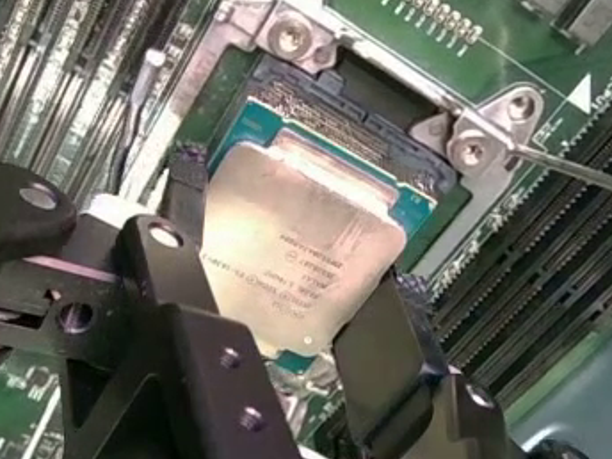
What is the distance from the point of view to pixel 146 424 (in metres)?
0.082

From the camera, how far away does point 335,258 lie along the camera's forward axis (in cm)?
14.9

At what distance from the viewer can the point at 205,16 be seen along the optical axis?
146 mm

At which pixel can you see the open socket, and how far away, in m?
(326, 105), 0.152 m

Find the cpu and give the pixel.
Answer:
(308,253)

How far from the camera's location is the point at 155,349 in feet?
0.281

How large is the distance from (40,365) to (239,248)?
3.12 inches

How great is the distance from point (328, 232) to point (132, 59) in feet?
0.178

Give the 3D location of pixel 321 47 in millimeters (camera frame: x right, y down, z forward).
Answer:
(3, -36, 147)

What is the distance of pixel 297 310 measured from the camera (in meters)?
0.154

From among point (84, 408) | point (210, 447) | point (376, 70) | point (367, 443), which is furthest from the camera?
point (376, 70)

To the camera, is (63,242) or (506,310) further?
(506,310)

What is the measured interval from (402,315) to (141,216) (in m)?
0.057

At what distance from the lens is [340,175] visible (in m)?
0.147

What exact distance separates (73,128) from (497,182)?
0.311ft

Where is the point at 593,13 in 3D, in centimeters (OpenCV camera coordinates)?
(5.5, -4.2, 14.8)

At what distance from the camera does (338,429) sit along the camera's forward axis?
199mm

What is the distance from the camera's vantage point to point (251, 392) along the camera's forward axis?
81 millimetres

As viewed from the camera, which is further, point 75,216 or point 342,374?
point 342,374
